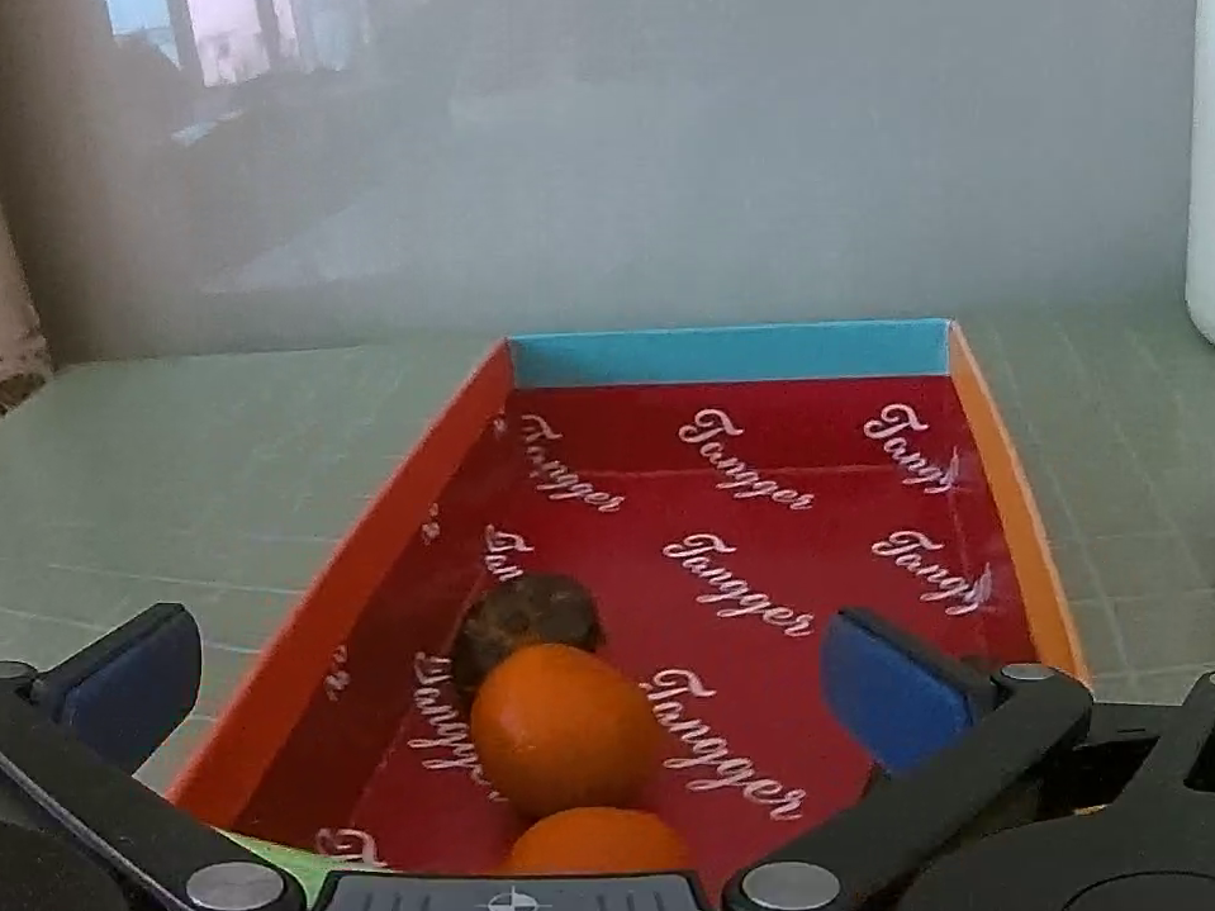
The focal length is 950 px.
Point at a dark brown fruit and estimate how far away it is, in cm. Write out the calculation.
Pixel: (525, 610)
Opposite edges: (451, 658), (593, 598)
Size in pixels = sqrt((593 - 451)^2 + (658 - 598)^2) = 154 px
Actual size: about 4.2 cm
Distance = focal length * actual size / size in pixels = 950 * 4.2 / 154 = 25.9 cm
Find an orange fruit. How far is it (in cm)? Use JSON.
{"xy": [560, 730], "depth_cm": 19.2}
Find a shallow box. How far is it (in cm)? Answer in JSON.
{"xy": [736, 484], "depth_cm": 33.4}
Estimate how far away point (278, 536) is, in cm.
35.7
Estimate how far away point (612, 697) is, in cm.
19.8
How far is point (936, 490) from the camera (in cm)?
30.7
